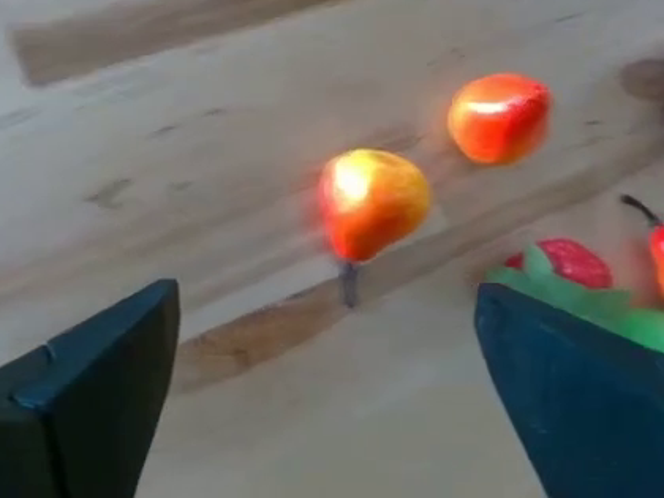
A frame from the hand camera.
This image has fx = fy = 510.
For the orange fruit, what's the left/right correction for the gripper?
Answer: Right by 16 mm
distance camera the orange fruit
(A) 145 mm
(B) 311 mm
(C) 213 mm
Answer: (A)
